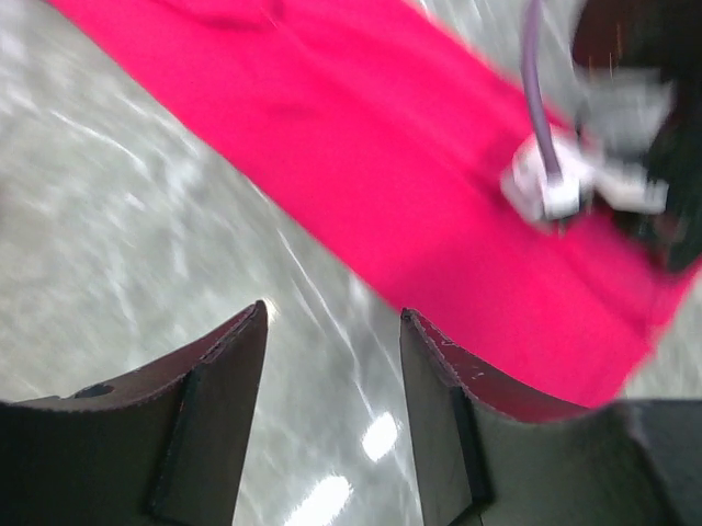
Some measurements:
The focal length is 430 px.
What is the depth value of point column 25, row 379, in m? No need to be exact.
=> approximately 0.29 m
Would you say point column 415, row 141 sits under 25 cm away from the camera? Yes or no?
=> no
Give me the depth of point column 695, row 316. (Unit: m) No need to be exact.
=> approximately 0.35 m
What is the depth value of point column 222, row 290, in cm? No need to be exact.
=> approximately 31 cm
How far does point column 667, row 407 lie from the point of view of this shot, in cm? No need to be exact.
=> approximately 3 cm
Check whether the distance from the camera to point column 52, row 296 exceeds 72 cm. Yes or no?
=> no
